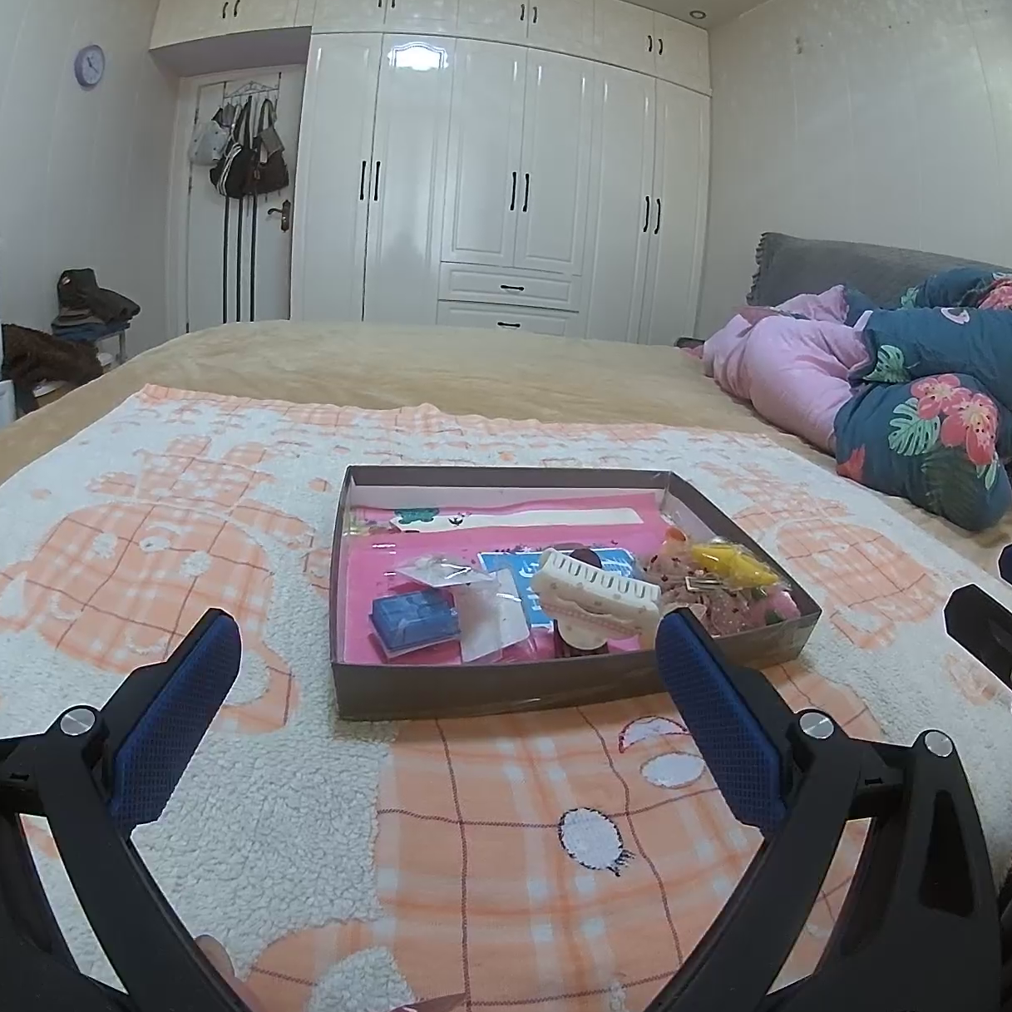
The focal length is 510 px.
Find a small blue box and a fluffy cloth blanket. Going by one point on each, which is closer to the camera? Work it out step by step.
Small blue box: pixel (415, 619), depth ≈ 26.5 cm
Fluffy cloth blanket: pixel (540, 867), depth ≈ 15.3 cm
Compare the depths: 15.3 < 26.5
Closer: fluffy cloth blanket
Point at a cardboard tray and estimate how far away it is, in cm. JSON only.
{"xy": [383, 691], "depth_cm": 21.9}
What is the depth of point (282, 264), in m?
2.879
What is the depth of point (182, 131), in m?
2.489
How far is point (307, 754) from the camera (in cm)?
19.9
